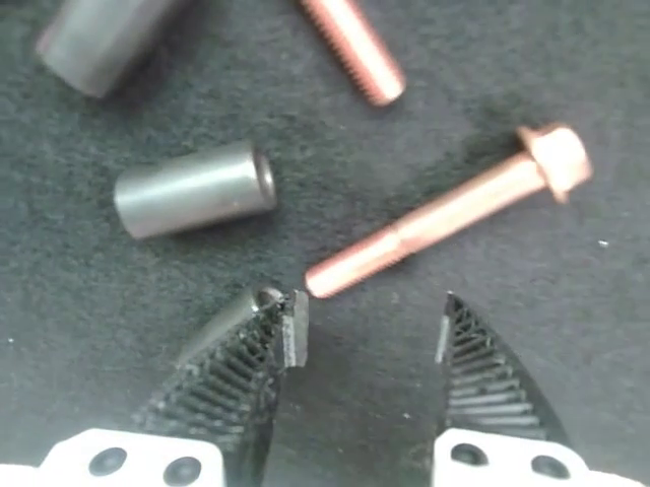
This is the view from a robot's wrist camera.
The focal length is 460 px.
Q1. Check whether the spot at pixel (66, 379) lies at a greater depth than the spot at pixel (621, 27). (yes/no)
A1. Yes.

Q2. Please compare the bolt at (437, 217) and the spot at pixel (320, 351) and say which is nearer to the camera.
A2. The bolt at (437, 217) is the nearer one.

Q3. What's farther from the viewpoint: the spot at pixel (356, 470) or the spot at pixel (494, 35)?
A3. the spot at pixel (356, 470)

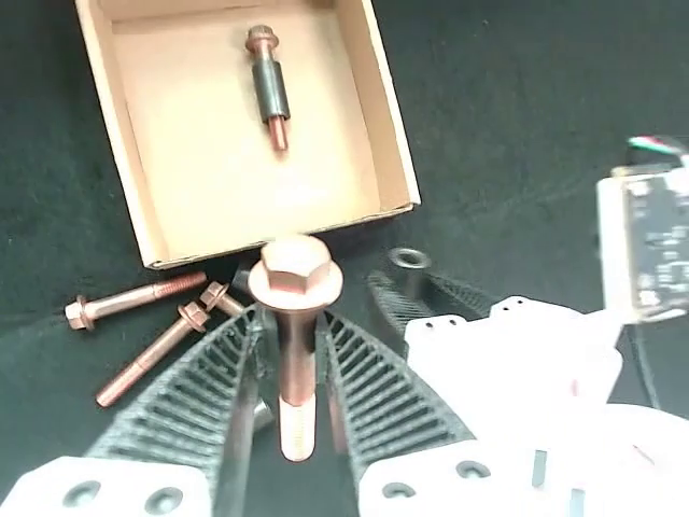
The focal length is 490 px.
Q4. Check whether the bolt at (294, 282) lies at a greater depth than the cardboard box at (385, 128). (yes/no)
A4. No.

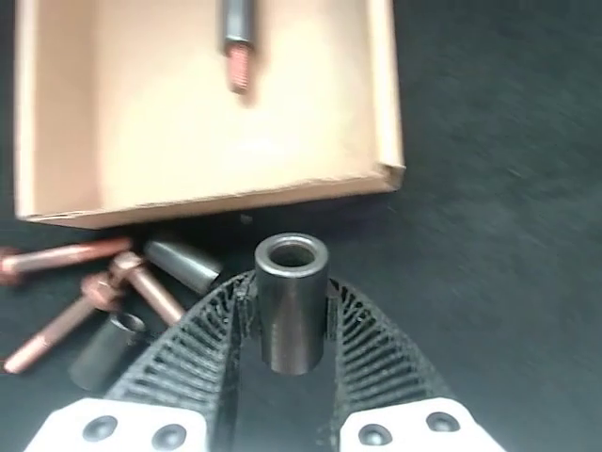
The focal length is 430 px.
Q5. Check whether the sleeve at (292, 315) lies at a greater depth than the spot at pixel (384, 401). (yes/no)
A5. Yes.

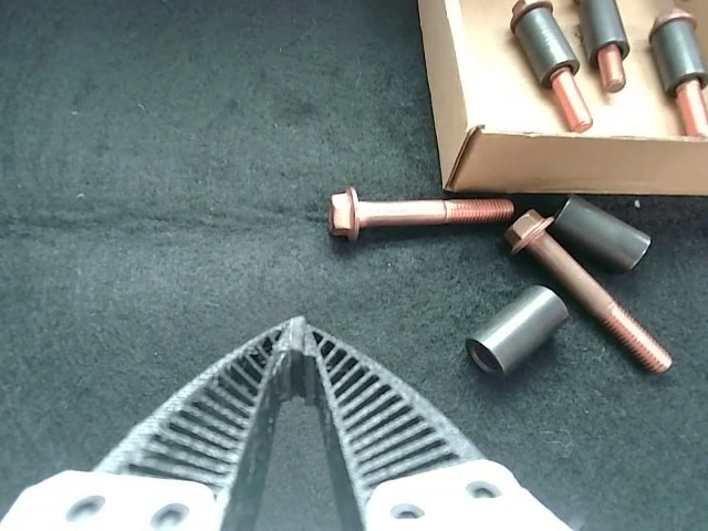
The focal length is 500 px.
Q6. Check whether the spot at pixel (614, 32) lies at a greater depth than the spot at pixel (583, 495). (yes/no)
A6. Yes.

